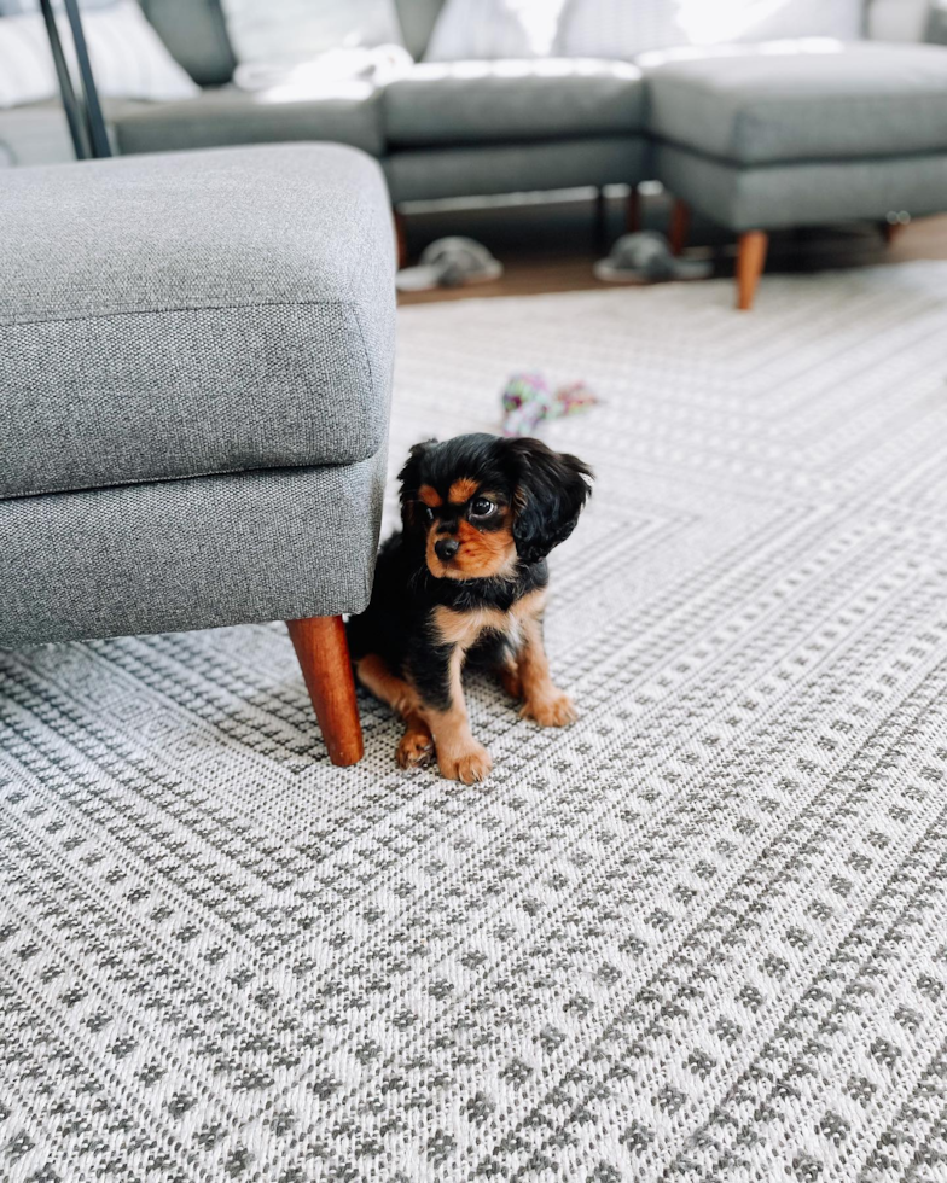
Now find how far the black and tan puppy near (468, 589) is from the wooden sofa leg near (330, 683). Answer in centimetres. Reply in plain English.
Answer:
roughly 13.5 cm
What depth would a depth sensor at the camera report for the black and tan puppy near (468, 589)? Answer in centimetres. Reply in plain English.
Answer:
That's 113.3 cm.
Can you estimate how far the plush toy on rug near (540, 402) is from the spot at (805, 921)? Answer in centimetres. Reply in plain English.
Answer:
85.7 cm or so.
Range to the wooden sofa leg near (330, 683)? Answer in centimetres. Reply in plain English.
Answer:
114.4 cm or so.
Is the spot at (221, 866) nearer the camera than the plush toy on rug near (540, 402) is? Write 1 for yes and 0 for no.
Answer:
1
